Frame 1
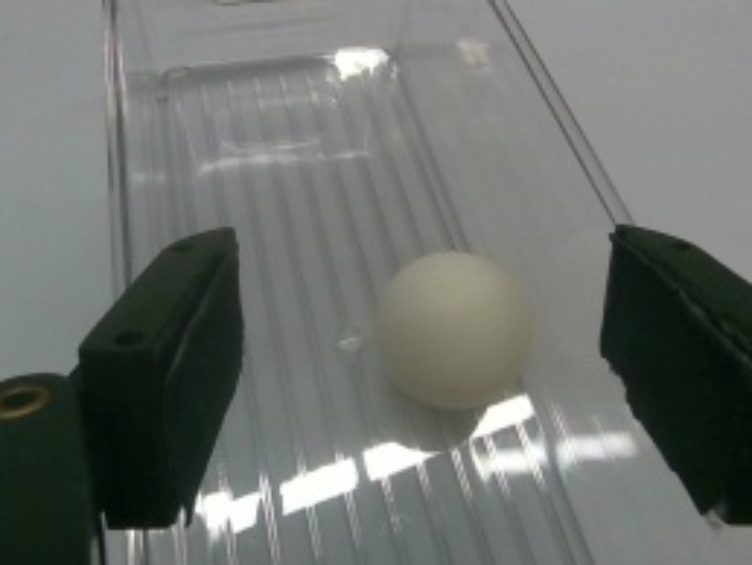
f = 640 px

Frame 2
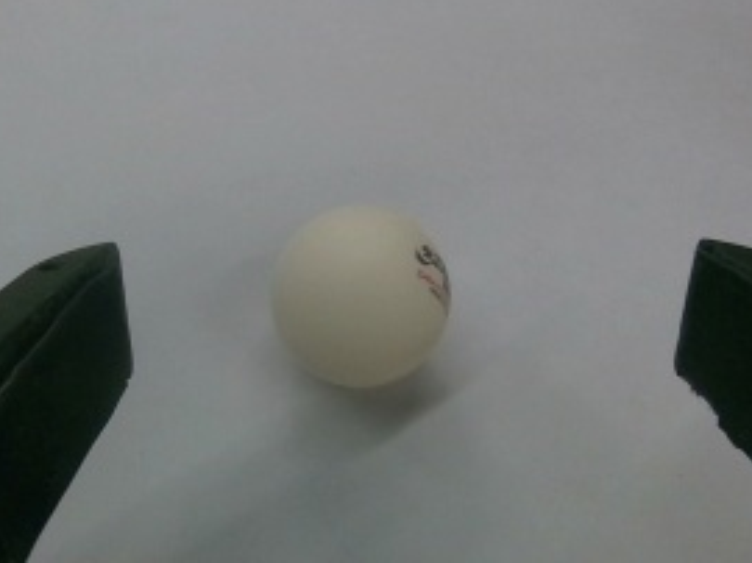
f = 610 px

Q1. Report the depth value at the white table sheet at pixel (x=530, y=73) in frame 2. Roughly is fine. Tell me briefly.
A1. It's about 10 inches away.

